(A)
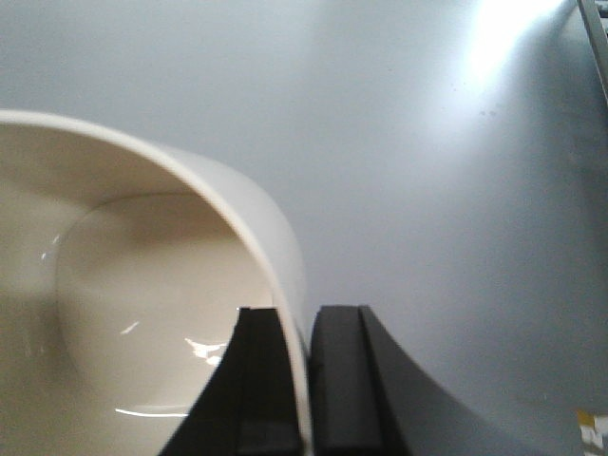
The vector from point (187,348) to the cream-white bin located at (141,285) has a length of three centimetres.
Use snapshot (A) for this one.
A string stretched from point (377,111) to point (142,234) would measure one hundred forty-seven centimetres.
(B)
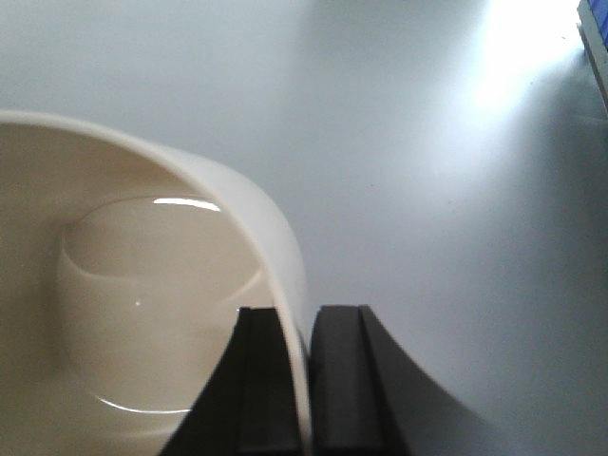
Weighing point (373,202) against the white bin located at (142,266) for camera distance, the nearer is the white bin located at (142,266).
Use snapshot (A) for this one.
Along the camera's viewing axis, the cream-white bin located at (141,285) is seventeen centimetres out.
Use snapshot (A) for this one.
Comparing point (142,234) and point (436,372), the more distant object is point (436,372).
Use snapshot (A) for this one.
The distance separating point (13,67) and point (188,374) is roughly one hundred seventy-nine centimetres.
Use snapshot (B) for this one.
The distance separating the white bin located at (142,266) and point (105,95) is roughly one hundred fifty-five centimetres.
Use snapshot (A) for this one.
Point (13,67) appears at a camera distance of one hundred fifty-nine centimetres.
